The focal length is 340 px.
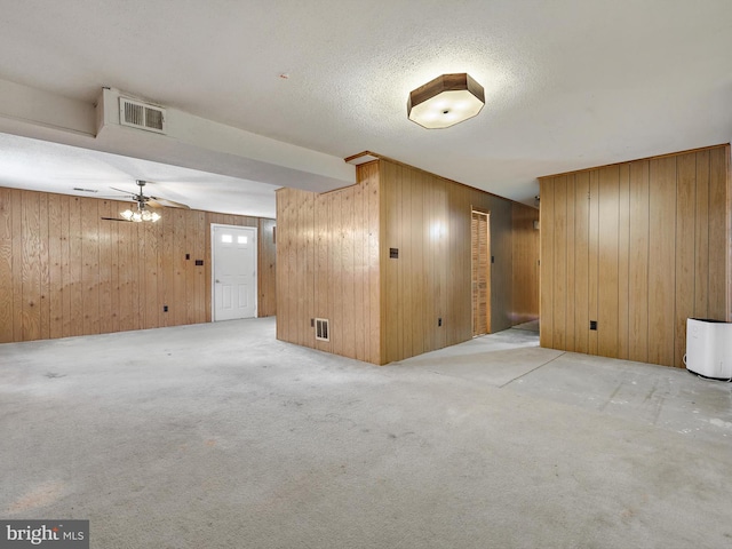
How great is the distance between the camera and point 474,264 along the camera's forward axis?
5.73 metres

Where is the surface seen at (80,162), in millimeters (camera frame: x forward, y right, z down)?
(4188, -3523, -1377)

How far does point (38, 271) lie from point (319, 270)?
16.1ft

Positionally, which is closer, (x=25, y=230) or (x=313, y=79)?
(x=313, y=79)

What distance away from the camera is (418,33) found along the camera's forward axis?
6.24 feet

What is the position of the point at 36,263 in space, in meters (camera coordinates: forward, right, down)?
(5.70, -5.54, -0.18)

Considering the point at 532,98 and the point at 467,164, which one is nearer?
the point at 532,98

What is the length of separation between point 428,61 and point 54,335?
23.9 feet

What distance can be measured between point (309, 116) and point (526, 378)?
334 cm

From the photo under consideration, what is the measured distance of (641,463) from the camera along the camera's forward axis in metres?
1.98

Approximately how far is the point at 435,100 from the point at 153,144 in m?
2.30

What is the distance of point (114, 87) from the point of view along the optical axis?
96.9 inches

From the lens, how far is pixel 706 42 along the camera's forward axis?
199 cm

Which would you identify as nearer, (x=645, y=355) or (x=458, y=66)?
(x=458, y=66)

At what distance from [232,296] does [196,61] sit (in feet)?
21.5

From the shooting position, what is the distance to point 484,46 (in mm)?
2004

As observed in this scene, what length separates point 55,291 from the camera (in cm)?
587

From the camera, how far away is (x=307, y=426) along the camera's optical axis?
2488mm

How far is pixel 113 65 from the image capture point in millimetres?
2197

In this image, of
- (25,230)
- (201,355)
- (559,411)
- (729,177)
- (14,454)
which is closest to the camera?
(14,454)

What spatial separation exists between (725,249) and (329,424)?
4483mm

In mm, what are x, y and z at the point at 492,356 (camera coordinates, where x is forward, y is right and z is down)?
(4500, 1677, 1085)

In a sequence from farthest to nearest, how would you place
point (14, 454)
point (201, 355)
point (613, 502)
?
point (201, 355), point (14, 454), point (613, 502)
